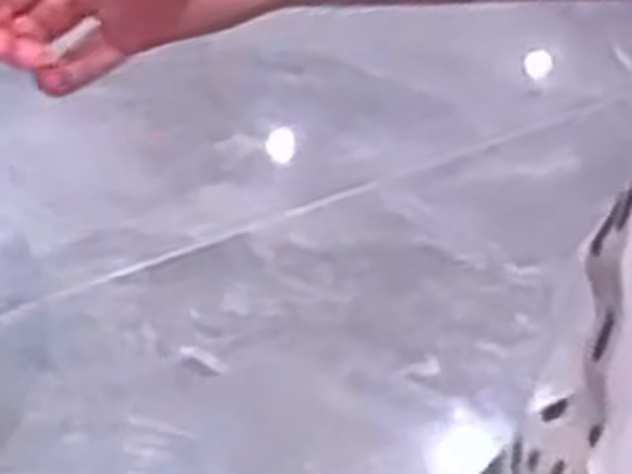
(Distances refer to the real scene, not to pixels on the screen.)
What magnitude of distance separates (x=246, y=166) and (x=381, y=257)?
0.19 meters

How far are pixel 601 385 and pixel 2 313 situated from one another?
1278 mm

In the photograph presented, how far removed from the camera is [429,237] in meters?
1.71

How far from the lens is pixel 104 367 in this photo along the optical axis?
1558 millimetres

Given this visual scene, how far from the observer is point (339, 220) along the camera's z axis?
1694mm

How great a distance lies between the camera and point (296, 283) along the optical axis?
1.65m

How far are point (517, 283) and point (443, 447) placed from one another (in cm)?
21.8

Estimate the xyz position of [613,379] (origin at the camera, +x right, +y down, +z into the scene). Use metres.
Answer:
(0.069, 0.033, 0.357)

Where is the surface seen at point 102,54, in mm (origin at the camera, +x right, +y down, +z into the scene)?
(-80, -69, 535)

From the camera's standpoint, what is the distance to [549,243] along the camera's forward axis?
1728mm

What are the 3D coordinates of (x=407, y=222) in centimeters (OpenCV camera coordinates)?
(10.4, -1.8, 170.7)

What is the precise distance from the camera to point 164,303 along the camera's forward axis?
1.60 metres

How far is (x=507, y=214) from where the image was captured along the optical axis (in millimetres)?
1745

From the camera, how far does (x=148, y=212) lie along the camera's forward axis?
1657mm

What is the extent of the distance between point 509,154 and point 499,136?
0.03 metres

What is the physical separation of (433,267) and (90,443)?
0.45 meters

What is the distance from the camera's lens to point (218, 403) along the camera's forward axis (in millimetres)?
1572
